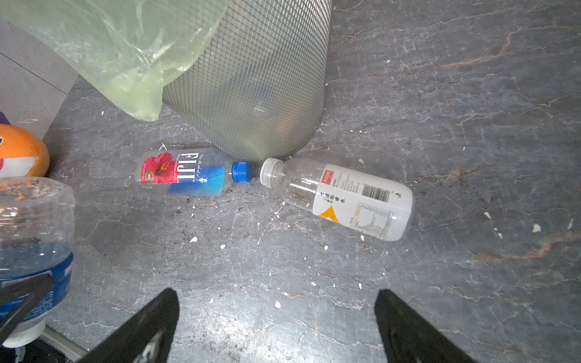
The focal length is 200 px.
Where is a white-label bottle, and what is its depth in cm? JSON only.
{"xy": [368, 203], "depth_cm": 22.4}
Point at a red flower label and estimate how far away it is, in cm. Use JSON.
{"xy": [160, 168], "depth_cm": 29.7}
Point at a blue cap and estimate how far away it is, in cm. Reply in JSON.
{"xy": [243, 174], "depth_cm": 29.3}
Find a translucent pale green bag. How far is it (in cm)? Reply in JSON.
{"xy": [130, 43], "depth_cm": 11.3}
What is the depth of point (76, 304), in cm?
33.9
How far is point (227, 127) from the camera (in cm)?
22.3
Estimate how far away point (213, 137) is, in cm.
25.5
